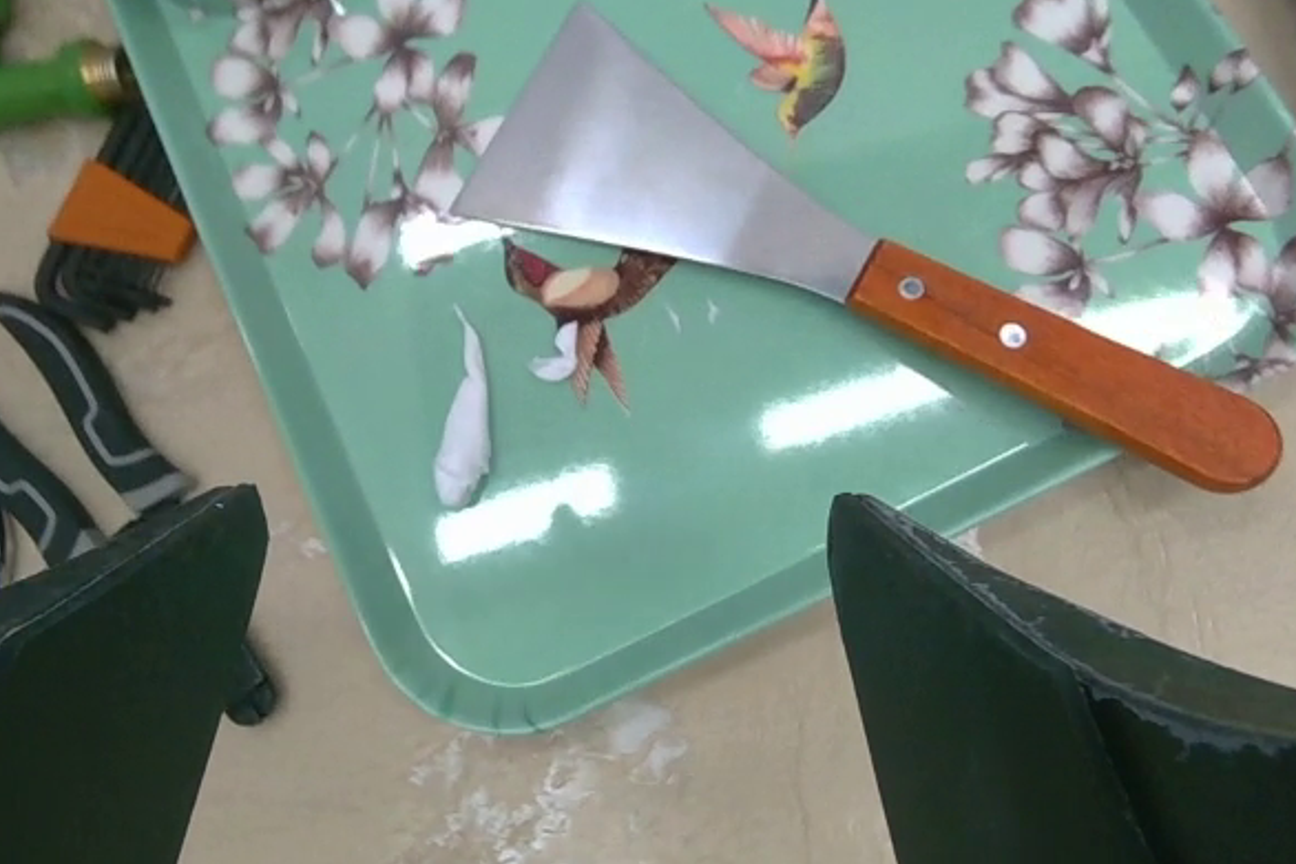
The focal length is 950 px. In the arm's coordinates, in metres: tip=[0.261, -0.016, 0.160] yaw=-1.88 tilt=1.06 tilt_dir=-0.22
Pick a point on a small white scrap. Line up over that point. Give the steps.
Small white scrap: at (463, 460)
Where the gripper would land: (637, 539)
Gap right in the picture ≈ -0.054 m
Gap up in the picture ≈ 0.024 m
Picture right, in the arm's axes = (cos(yaw), sin(yaw)) = (cos(-1.88), sin(-1.88)) = (-0.304, -0.953)
Picture up, in the arm's axes = (-sin(yaw), cos(yaw)) = (0.953, -0.304)
Move = gap right · picture right + gap up · picture up = -0.054 · (-0.304, -0.953) + 0.024 · (0.953, -0.304) = (0.039, 0.044) m
New position = tip + move = (0.261, -0.016) + (0.039, 0.044) = (0.300, 0.028) m
Length of the move = √(0.039² + 0.044²) = 0.059 m
Lined up to begin with (within 0.02 m)? 0.059 ≥ 0.02, so no
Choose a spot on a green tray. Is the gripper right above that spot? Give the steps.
Green tray: at (1140, 202)
Where the gripper would land: (637, 539)
Gap right in the picture ≈ 0.154 m
Gap up in the picture ≈ 0.101 m
Picture right, in the arm's axes = (cos(yaw), sin(yaw)) = (cos(-1.88), sin(-1.88)) = (-0.304, -0.953)
Picture up, in the arm's axes = (-sin(yaw), cos(yaw)) = (0.953, -0.304)
Move = gap right · picture right + gap up · picture up = 0.154 · (-0.304, -0.953) + 0.101 · (0.953, -0.304) = (0.049, -0.177) m
New position = tip + move = (0.261, -0.016) + (0.049, -0.177) = (0.310, -0.193) m
Length of the move = √(0.049² + (-0.177)²) = 0.184 m
Lined up (within 0.02 m)? 0.184 ≥ 0.02, so no
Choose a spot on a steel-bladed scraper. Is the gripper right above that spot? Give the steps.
Steel-bladed scraper: at (620, 169)
Where the gripper would land: (637, 539)
Gap right in the picture ≈ -0.004 m
Gap up in the picture ≈ 0.117 m
Picture right, in the arm's axes = (cos(yaw), sin(yaw)) = (cos(-1.88), sin(-1.88)) = (-0.304, -0.953)
Picture up, in the arm's axes = (-sin(yaw), cos(yaw)) = (0.953, -0.304)
Move = gap right · picture right + gap up · picture up = -0.004 · (-0.304, -0.953) + 0.117 · (0.953, -0.304) = (0.113, -0.032) m
New position = tip + move = (0.261, -0.016) + (0.113, -0.032) = (0.374, -0.048) m
Length of the move = √(0.113² + (-0.032)²) = 0.117 m
Lined up (within 0.02 m)? 0.117 ≥ 0.02, so no
